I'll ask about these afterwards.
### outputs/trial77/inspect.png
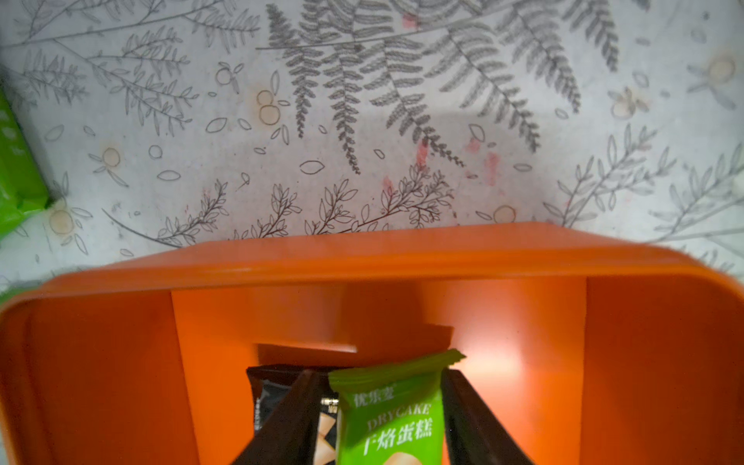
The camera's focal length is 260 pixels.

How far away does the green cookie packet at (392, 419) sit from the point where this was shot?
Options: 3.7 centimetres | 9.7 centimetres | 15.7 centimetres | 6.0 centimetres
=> 9.7 centimetres
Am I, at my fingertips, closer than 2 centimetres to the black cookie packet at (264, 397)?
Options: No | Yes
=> No
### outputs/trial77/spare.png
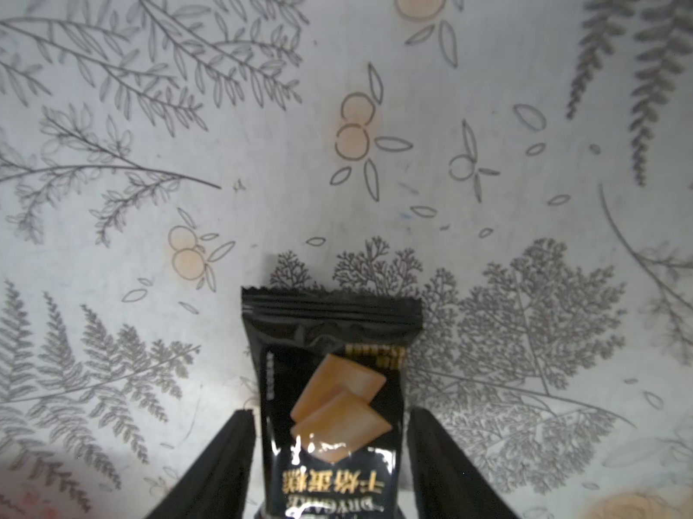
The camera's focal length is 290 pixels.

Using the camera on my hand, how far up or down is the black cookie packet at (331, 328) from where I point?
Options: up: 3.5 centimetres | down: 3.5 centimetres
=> up: 3.5 centimetres
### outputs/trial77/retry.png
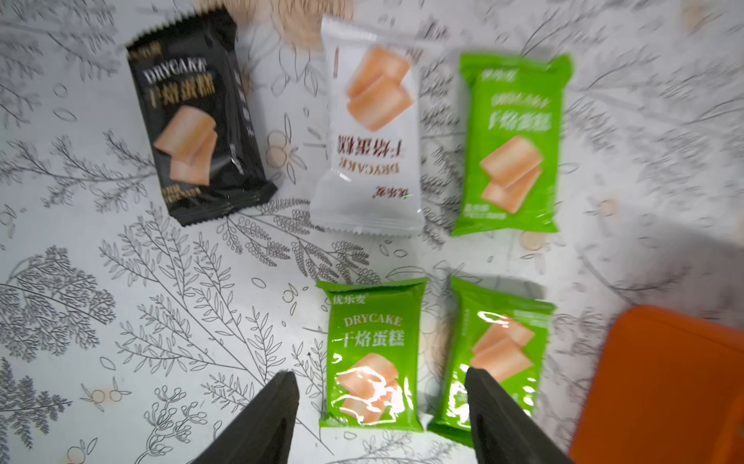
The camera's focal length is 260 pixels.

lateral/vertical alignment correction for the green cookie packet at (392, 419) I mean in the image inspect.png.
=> Right: 0.6 centimetres, then down: 1.4 centimetres.
